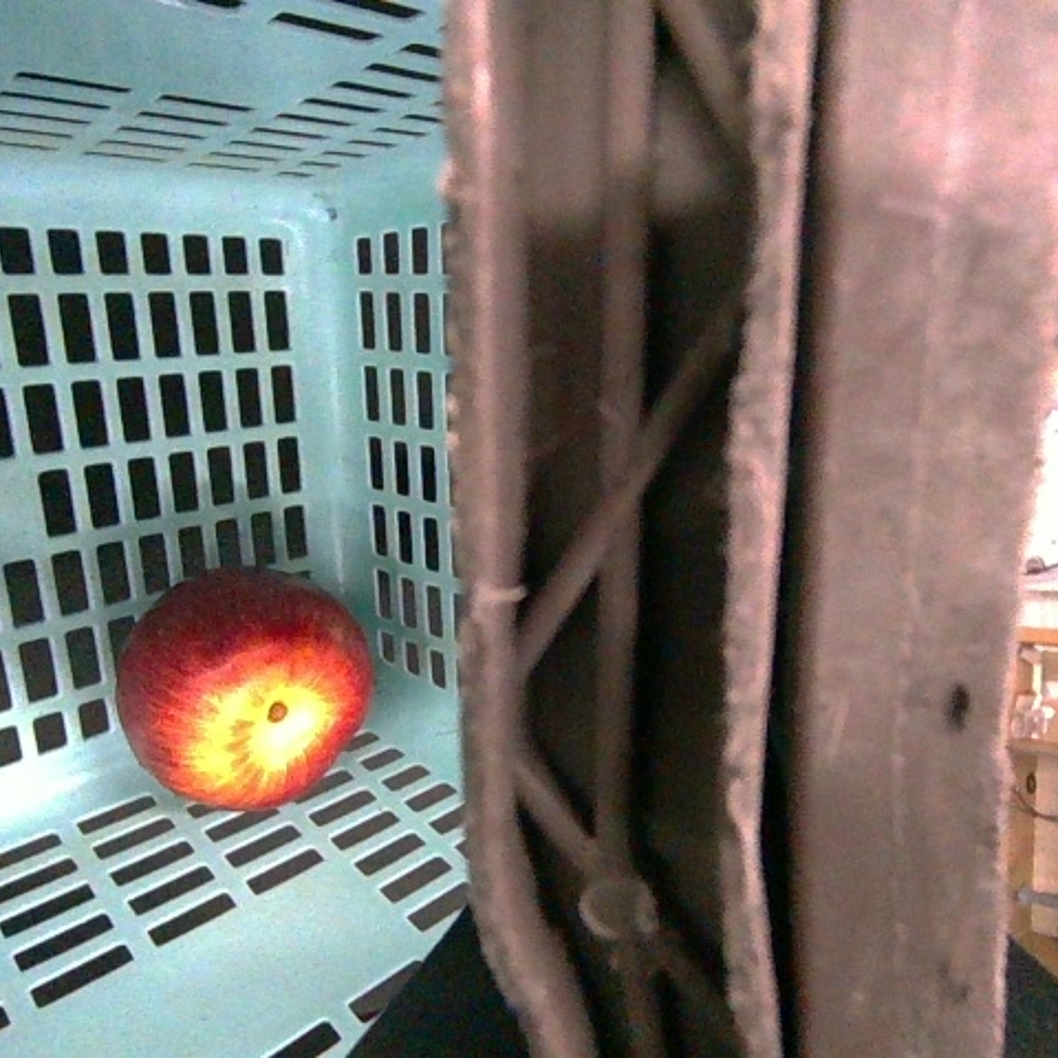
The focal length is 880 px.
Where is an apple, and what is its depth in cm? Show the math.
Location: (245, 666)
Edge pixels: (145, 613), (334, 755)
Apparent size = √((334 − 145)² + (755 − 613)²) = 236 px
Physical size ≈ 6.9 cm
Depth = focal length × physical size / apparent size = 880 × 6.9 / 236 = 25.7 cm
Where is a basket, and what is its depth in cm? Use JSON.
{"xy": [173, 364], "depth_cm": 29.7}
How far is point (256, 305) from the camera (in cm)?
30.8
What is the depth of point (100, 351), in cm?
27.9
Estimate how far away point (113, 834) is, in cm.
29.0
